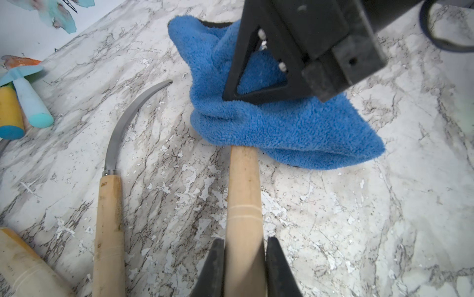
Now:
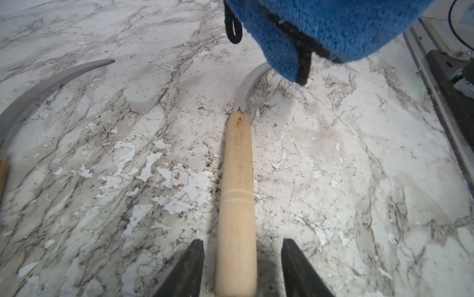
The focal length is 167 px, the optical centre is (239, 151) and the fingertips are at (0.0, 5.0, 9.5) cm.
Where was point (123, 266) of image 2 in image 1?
[196, 259]
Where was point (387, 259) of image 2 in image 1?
[383, 289]
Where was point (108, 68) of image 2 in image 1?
[168, 89]
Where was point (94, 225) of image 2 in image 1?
[177, 229]
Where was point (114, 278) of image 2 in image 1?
[192, 265]
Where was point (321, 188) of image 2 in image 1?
[339, 223]
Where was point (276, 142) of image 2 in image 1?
[305, 175]
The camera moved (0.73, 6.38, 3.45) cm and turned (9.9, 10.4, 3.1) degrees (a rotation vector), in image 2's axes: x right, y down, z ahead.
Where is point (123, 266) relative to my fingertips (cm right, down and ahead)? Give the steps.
Match in image 1: (196, 259)
Lens distortion: small, but non-square pixels can throw off triangulation
Depth ~ 10.1 cm
Right of the camera ~ -7.0 cm
Down from the camera ~ 6.5 cm
Offset = (right, down, depth) - fingertips = (-7.0, 6.5, 10.1) - (0.0, 5.0, 9.5) = (-7.0, 1.5, 0.6) cm
Between the fingers? no
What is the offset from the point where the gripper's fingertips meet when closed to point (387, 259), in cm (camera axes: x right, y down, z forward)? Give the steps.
Match in image 1: (383, 289)
Lens distortion: small, but non-square pixels can throw off triangulation
Depth ~ 10.8 cm
Right of the camera ~ 9.7 cm
Down from the camera ~ 6.6 cm
Offset = (right, down, depth) - fingertips = (9.7, 6.6, 10.8) - (0.0, 5.0, 9.5) = (9.7, 1.6, 1.3) cm
Between the fingers? no
